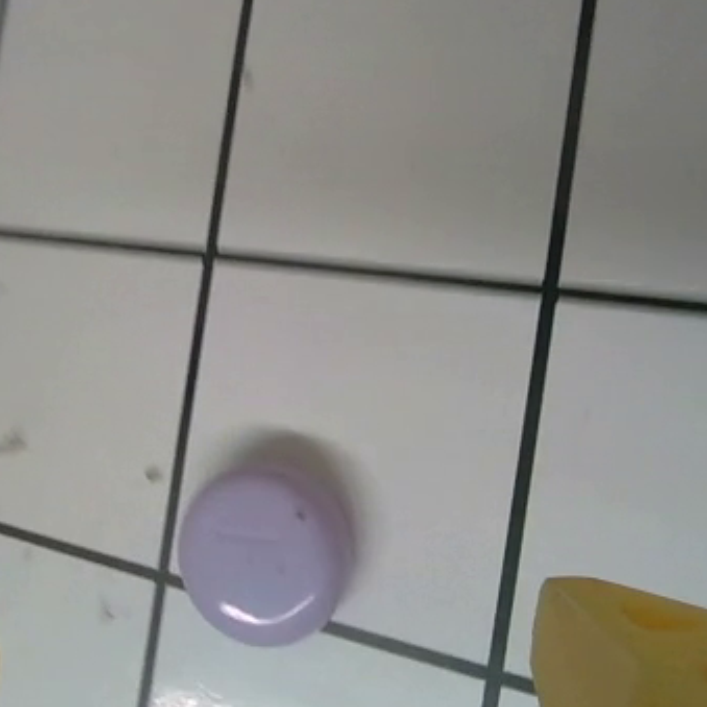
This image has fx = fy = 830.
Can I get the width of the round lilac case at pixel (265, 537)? 1.9 in
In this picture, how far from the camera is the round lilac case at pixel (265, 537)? 8.7 in
